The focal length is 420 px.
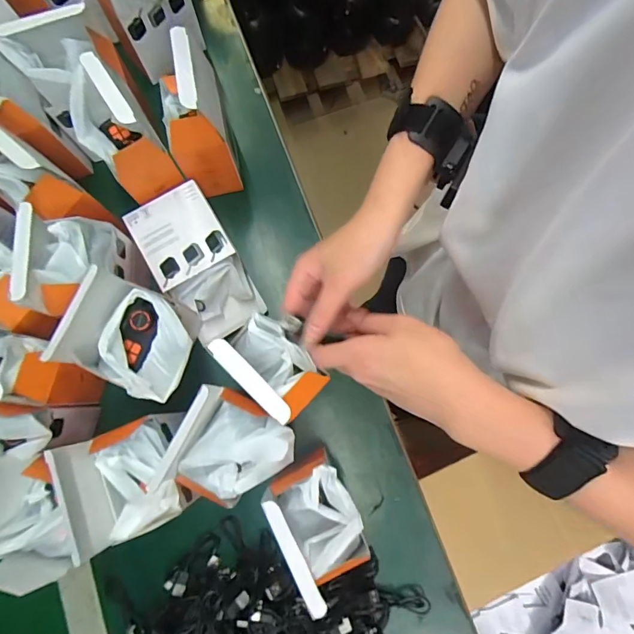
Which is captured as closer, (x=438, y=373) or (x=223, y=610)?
(x=438, y=373)

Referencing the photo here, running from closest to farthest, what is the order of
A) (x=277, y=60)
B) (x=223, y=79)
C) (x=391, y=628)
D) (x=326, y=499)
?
(x=326, y=499)
(x=391, y=628)
(x=223, y=79)
(x=277, y=60)

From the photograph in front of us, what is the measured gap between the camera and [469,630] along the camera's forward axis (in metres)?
0.477

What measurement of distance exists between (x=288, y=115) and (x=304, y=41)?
269 mm

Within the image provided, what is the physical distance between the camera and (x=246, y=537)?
0.492 metres

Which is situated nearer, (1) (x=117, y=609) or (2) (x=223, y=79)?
(1) (x=117, y=609)

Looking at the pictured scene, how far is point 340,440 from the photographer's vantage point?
0.520m

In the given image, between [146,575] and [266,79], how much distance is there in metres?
1.361

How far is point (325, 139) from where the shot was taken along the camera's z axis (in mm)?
1377

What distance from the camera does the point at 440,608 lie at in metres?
0.480

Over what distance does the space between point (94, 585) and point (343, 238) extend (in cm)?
48.9

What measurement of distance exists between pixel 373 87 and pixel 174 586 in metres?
1.463

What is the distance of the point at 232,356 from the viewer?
36.4 cm

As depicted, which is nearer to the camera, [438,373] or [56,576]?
[438,373]

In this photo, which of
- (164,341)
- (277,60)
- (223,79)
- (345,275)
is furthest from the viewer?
(277,60)

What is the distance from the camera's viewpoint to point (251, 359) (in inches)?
16.28

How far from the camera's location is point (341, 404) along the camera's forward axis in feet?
1.730

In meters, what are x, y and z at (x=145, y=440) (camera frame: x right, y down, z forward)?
(-0.170, 0.123, 0.418)

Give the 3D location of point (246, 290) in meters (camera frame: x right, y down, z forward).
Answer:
(-0.088, -0.033, 0.525)

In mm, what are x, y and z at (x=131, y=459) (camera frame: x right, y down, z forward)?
(-179, 137, 405)

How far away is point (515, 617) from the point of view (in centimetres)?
61.3

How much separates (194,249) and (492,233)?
13.54 inches

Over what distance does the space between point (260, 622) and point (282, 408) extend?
252mm
